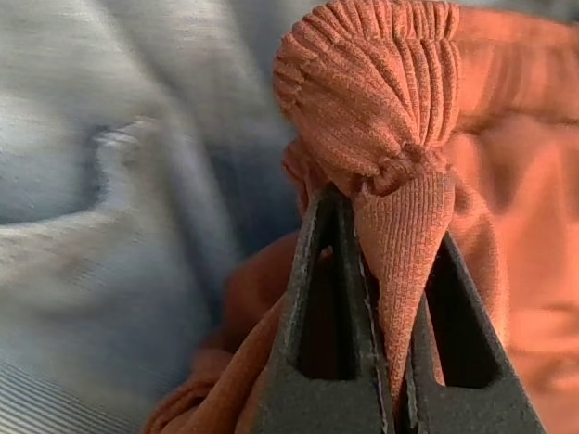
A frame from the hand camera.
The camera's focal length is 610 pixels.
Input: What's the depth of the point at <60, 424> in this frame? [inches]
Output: 6.8
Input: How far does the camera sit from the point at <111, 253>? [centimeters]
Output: 17.0
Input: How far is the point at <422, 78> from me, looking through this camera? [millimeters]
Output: 133
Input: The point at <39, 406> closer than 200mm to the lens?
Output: Yes.
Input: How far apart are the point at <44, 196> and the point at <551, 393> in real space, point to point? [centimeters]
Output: 32.1
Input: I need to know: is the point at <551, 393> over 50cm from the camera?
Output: No.
